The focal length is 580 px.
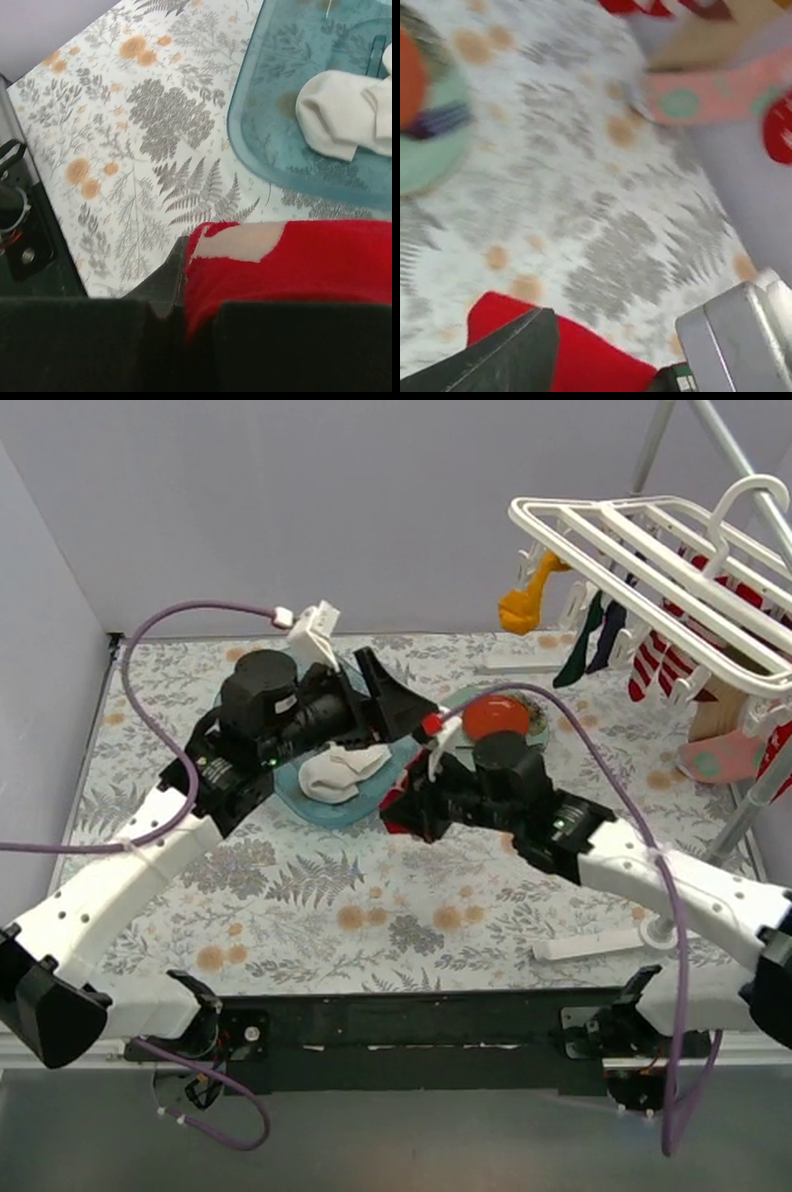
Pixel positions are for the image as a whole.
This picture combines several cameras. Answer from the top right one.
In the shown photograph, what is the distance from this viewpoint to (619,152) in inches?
26.49

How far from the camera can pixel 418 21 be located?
1.792 feet

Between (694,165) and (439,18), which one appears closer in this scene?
(439,18)

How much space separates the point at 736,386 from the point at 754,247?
2.210 feet

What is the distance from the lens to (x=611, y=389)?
187mm

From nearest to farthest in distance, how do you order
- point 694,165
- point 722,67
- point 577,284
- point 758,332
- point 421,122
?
point 758,332
point 421,122
point 577,284
point 722,67
point 694,165

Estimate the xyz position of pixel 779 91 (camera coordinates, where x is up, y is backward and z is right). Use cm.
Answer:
(11.4, -62.4, 19.9)

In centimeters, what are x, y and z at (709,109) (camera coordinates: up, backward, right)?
(10.3, -69.2, 13.5)

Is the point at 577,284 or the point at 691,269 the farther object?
the point at 691,269

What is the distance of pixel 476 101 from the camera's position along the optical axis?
578 millimetres

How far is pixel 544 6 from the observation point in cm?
68.7

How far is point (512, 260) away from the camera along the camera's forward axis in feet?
1.754

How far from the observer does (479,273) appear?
51.0 centimetres

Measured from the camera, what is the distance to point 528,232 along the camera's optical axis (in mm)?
556

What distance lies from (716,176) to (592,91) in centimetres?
22.1

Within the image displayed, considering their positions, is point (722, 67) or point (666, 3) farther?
point (722, 67)

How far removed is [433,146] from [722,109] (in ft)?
1.107

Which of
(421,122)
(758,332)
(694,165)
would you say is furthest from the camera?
(694,165)

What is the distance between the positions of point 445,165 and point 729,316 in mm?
401

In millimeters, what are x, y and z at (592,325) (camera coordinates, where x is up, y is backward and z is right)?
(-125, -559, -3)

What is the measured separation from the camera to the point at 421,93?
1.681 ft

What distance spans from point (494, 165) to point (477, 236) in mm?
74

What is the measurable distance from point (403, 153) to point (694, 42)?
32.3 cm
